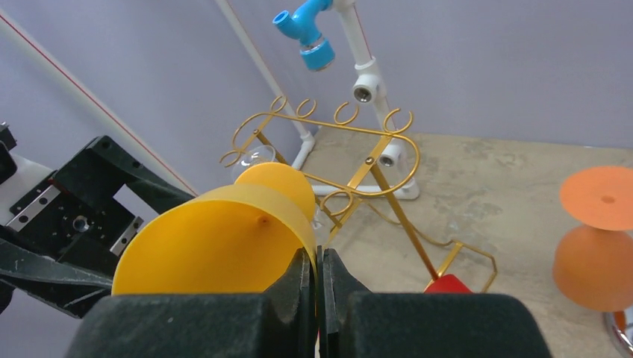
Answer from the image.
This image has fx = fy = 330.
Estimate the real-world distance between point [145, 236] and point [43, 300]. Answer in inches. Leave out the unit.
8.4

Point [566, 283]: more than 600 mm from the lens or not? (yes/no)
no

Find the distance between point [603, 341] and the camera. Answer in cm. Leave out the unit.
41.4

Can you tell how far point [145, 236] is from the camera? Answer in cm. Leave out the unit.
13.2

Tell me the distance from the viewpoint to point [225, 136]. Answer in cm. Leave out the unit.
85.3

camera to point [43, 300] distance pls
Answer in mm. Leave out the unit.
260

